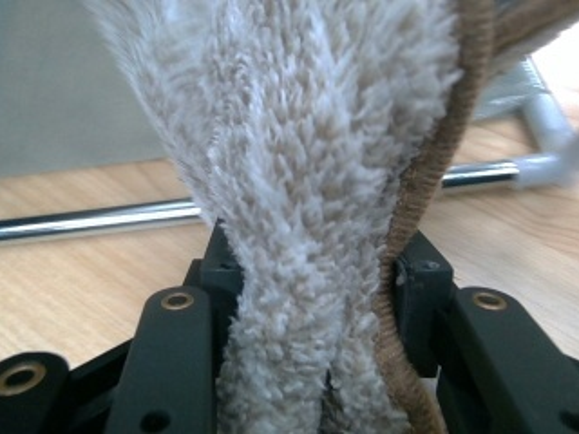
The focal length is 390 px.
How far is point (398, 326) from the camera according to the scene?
0.077 m

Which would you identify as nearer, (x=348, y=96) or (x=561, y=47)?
(x=348, y=96)

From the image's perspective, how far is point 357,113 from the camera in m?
0.065

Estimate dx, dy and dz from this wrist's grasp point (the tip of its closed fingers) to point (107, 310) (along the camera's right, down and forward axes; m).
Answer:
(-0.069, 0.026, 0.023)

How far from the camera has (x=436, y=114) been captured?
6.5 centimetres

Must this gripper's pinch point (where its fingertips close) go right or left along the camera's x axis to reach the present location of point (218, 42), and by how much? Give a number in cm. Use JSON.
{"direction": "left", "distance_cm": 1.9}

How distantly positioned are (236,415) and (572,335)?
0.112m

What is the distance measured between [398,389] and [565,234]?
103 millimetres

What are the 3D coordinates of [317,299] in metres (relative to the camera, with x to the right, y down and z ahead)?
(0.005, 0.015, 0.071)

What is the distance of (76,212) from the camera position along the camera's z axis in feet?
0.498

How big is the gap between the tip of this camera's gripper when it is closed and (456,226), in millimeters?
62

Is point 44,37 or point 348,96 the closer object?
point 348,96

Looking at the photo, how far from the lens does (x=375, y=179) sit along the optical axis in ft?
0.226

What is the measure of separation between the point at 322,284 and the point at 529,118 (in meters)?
0.137

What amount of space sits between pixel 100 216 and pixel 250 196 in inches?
4.01

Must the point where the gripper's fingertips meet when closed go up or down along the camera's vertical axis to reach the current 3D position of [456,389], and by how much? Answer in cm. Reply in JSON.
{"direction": "down", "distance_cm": 2.3}

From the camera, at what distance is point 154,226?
148mm

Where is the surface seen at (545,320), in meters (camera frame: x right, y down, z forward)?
(0.082, 0.033, 0.127)

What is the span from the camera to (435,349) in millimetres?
77

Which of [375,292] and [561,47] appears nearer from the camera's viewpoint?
[375,292]

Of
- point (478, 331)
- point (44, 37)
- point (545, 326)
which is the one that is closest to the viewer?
point (478, 331)

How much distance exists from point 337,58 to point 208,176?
0.034m

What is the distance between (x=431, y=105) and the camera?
6.4 centimetres

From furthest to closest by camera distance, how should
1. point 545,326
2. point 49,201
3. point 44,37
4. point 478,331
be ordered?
point 44,37, point 49,201, point 545,326, point 478,331

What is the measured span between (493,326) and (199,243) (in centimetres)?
10.3

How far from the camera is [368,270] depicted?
7.4cm

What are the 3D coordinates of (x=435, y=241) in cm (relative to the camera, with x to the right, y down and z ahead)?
(5.1, 0.9, 14.0)
